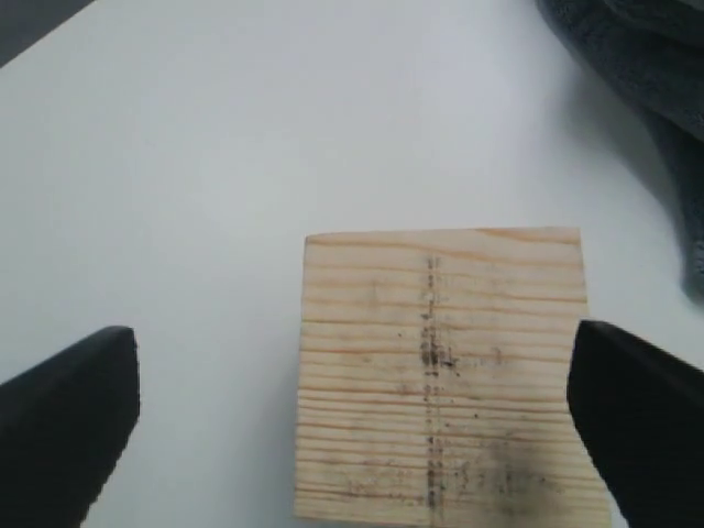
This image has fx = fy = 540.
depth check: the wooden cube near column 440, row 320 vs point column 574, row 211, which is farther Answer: point column 574, row 211
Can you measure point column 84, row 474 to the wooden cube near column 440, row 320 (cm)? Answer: 9.3
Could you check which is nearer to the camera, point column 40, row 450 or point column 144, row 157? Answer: point column 40, row 450
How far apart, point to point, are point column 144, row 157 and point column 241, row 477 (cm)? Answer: 16.1
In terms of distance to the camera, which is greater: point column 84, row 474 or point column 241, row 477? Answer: point column 241, row 477
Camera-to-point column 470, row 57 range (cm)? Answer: 26.1
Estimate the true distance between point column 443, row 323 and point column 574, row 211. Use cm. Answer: 11.3
